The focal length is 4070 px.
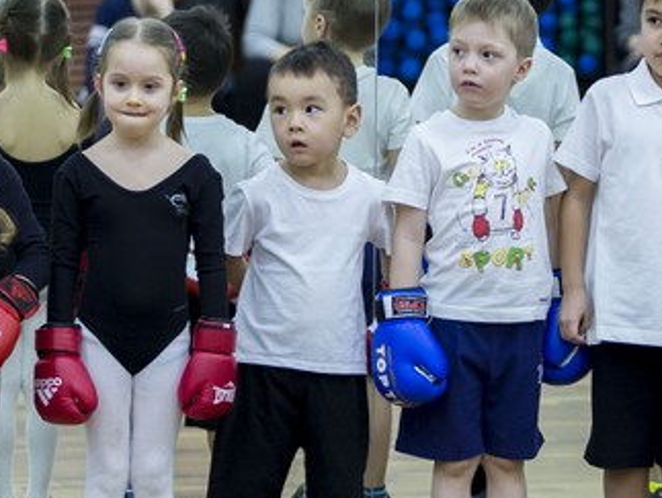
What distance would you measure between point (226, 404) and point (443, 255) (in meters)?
0.53

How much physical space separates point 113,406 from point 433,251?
2.18 ft

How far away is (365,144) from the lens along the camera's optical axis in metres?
8.11

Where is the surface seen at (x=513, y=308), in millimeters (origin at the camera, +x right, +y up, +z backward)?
(325, -106, -7242)

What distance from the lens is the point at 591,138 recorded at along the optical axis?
728 centimetres

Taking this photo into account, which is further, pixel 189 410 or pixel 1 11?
pixel 1 11

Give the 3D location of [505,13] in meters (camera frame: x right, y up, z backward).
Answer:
(0.31, 0.42, -7.19)

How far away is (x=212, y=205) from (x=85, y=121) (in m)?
1.14

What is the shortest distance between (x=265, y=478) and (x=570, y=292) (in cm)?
65

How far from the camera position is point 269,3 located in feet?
33.3

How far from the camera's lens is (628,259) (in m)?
7.21

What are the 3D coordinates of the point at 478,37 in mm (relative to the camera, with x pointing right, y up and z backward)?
(261, 373, -7194)

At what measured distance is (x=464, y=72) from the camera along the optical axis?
722cm

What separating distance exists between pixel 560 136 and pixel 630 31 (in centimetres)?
693

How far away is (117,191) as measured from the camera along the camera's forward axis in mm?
6995

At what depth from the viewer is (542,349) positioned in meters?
7.38

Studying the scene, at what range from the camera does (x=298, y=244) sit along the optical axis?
7.23 metres

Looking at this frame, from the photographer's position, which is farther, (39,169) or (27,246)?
(39,169)

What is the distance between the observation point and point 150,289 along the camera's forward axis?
700 centimetres

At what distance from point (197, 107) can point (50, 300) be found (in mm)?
1211
